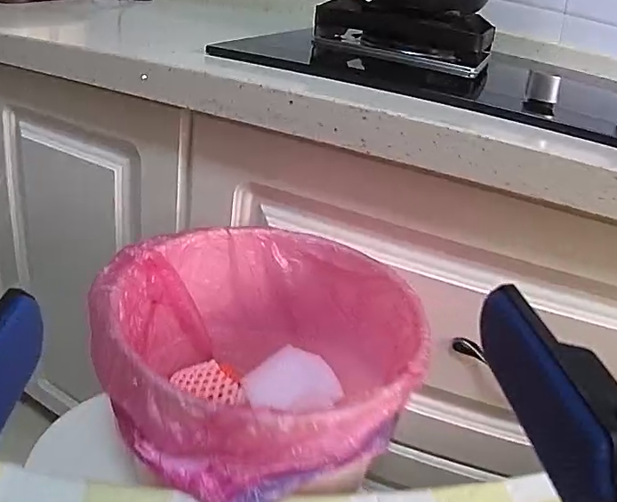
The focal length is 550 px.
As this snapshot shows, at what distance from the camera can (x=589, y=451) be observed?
77 mm

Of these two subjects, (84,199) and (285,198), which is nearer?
(285,198)

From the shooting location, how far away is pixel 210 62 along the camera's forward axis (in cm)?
51.0

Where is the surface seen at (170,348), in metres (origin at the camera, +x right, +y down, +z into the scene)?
(-0.128, 0.095, 0.503)

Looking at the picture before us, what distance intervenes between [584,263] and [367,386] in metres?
0.221

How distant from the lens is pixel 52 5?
848 millimetres

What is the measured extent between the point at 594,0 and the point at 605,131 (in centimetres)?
54.1

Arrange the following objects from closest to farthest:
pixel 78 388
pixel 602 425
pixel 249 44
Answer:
pixel 602 425, pixel 249 44, pixel 78 388

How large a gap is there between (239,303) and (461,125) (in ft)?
0.857

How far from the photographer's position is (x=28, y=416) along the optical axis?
0.996m

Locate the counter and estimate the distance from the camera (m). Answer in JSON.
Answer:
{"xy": [103, 56], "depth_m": 0.514}

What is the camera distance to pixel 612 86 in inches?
27.89

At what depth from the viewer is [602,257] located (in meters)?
0.420

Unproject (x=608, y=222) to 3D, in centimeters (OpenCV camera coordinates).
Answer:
(24.5, -1.3, 40.1)

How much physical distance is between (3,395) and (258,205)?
1.511 feet

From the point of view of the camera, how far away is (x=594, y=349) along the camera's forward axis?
1.509 ft

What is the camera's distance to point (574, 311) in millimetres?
457

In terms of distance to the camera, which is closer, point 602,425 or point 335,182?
point 602,425

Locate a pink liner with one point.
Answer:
(255, 358)
